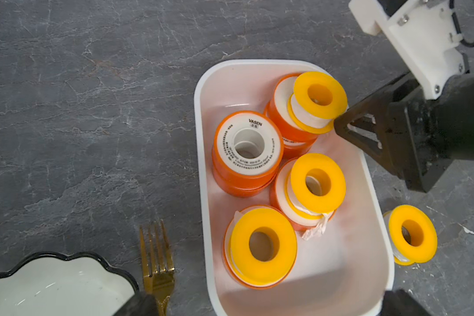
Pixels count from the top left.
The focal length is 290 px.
Operator: Before approaching the scalloped white dish seen at (32, 313), how far must I move horizontally and vertically to be lined up? Answer in metres.
Robot: Roughly 0.188 m to the left and 0.135 m down.
Operator: how far do I still have to push forward to be even with the gold fork
Answer in metres.
Robot: 0.130 m in the pointing direction.
Operator: Left or right: where is the white storage box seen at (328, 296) relative to the jaws?
Robot: Right for the white storage box.
